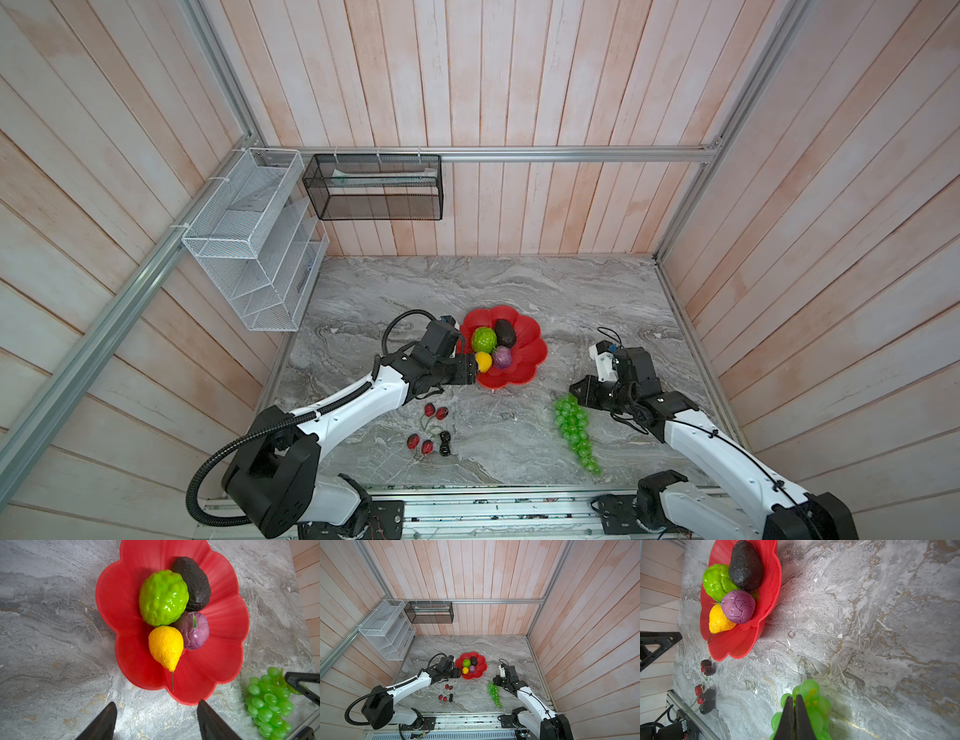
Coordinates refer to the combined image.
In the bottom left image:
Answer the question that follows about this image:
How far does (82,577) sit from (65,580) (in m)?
0.023

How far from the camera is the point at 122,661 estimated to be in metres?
0.130

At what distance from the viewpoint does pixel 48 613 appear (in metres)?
0.151

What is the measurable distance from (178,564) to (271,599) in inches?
13.69

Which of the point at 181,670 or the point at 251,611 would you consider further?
the point at 251,611

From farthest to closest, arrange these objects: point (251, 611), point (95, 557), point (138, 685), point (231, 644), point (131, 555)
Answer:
point (251, 611), point (231, 644), point (95, 557), point (131, 555), point (138, 685)

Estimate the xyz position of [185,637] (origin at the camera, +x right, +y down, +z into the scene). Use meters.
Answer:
(0.043, -0.008, 0.172)

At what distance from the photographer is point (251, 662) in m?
0.280

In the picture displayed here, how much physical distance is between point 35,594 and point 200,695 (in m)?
0.261

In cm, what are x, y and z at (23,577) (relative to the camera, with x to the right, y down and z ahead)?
(-17.2, -8.1, 14.6)

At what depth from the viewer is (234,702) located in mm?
249

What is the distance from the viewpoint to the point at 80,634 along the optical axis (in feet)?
0.529

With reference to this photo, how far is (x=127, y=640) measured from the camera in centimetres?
14.7

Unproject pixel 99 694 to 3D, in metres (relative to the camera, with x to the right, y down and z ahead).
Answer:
(-0.082, 0.069, 0.162)

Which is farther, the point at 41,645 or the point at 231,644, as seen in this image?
the point at 231,644

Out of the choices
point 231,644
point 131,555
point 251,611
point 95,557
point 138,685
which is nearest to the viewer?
point 138,685

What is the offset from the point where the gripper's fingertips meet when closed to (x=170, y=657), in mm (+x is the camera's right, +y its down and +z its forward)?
(18, -33, 51)

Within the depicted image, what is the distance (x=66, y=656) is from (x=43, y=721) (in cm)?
7.7

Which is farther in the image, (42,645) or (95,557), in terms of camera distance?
(95,557)

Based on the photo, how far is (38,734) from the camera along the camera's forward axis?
0.447 ft

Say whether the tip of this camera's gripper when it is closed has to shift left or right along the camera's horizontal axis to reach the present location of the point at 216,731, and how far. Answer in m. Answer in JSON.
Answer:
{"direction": "right", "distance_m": 0.036}

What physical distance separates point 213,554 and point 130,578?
0.156m

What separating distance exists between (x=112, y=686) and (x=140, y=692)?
1.75 inches

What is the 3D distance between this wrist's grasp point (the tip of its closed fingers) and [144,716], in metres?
0.106

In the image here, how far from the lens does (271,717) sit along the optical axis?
0.722 ft

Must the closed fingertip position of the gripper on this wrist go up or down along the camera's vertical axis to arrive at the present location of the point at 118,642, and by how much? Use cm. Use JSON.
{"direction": "up", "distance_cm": 5.1}

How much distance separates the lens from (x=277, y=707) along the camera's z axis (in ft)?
0.701
